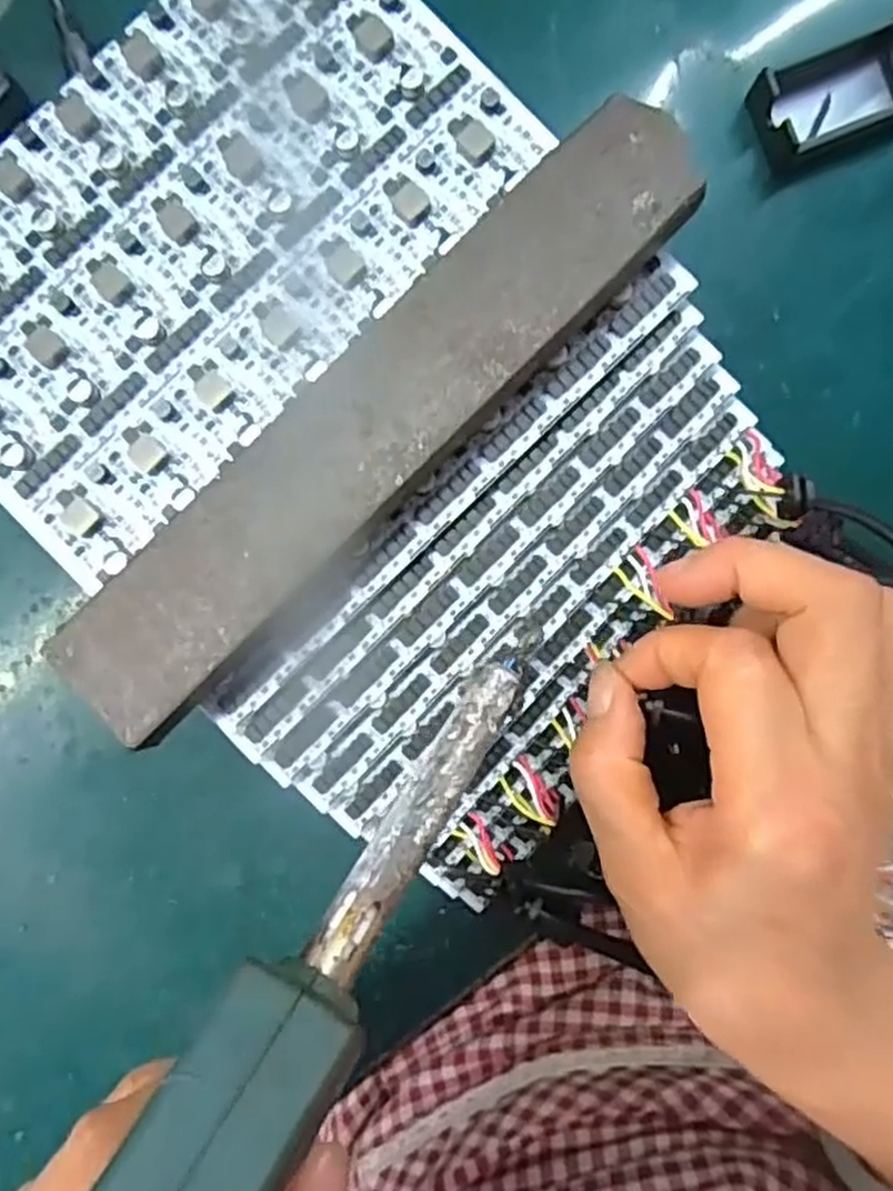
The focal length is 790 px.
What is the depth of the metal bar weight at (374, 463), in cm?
20.0
